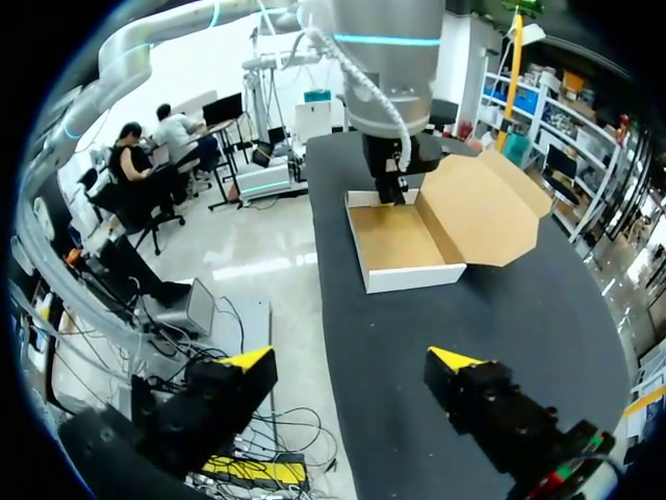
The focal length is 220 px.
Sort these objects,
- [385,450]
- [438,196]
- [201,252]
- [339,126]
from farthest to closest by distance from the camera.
[339,126]
[201,252]
[438,196]
[385,450]

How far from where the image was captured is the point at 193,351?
0.78 meters

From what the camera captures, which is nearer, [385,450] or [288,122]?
[385,450]

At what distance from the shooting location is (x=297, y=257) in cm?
133.4

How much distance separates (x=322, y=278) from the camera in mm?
312

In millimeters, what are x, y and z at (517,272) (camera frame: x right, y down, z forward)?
(315, 9, 317)

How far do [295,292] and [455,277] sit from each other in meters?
1.00

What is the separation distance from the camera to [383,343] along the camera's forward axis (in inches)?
9.83

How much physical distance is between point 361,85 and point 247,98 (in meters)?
2.81

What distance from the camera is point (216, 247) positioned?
1.41 meters

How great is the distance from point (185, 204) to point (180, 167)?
0.43 meters

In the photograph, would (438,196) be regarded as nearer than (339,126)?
Yes

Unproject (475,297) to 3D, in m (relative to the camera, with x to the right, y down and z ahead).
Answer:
(0.191, 0.045, 0.287)

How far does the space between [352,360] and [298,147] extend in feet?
9.76

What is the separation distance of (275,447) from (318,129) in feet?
10.66

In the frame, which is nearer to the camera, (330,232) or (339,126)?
(330,232)

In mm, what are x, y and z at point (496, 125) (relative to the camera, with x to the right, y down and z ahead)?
(2172, -2074, 2121)

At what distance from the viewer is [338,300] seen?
0.29 m

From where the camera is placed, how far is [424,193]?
14.96 inches

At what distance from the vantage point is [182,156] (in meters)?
1.48

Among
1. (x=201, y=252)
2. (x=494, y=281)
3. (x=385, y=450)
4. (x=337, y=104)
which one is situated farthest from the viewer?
(x=337, y=104)

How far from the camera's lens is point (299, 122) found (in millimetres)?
2395

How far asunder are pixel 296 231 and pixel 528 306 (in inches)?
56.06
